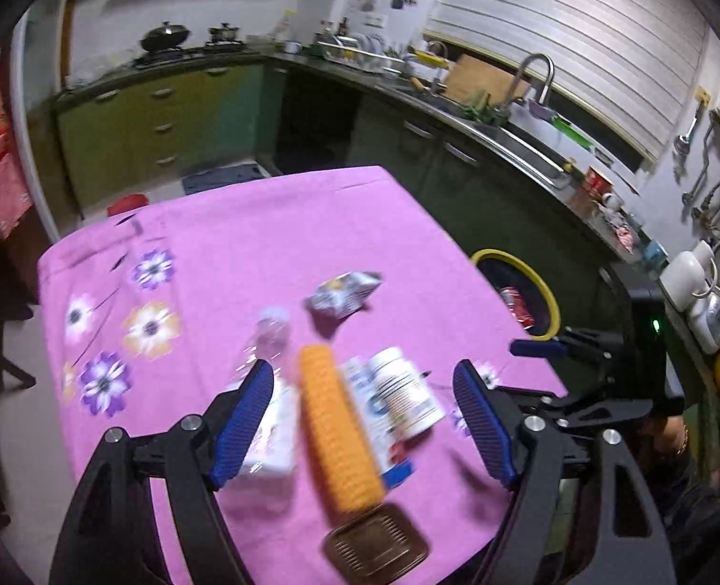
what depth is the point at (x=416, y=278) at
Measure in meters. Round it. 0.40 meters
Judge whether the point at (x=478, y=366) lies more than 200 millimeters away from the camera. yes
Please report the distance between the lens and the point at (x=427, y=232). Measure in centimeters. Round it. 47 centimeters
